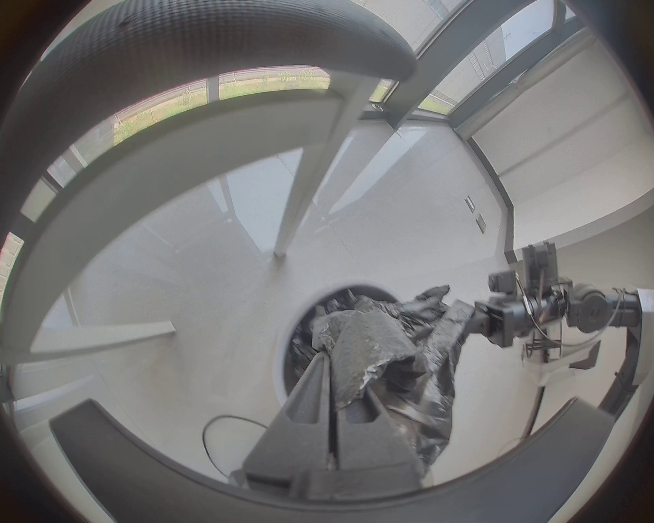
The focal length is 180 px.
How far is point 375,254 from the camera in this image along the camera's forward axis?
55.8 centimetres

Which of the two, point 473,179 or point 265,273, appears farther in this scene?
point 473,179

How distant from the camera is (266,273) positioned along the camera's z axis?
420 mm

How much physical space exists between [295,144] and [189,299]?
408 millimetres

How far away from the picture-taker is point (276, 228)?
45.7 centimetres

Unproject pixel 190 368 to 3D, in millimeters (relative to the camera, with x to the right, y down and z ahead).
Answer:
(-315, 244, 297)

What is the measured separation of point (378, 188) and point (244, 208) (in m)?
0.50

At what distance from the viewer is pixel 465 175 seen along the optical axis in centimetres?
115.4

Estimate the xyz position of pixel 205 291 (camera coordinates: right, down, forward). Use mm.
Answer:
(-285, 69, 355)

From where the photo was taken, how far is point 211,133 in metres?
0.06

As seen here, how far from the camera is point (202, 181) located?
8.4 centimetres

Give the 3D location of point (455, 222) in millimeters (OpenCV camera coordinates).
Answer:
(706, -221, 836)

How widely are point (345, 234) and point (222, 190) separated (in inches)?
14.93

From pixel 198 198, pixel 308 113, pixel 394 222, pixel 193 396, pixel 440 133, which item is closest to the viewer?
pixel 308 113

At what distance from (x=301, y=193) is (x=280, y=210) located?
296 millimetres

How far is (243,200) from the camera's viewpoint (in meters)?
0.44

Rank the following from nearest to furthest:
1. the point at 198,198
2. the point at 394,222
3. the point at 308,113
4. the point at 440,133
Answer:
the point at 308,113 → the point at 198,198 → the point at 394,222 → the point at 440,133

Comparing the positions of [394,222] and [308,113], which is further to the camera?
[394,222]

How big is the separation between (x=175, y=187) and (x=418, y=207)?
0.84 metres

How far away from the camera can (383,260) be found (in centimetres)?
56.5

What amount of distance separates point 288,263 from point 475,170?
2.12 m

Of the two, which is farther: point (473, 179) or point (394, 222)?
point (473, 179)

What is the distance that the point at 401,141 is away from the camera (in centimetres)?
84.6
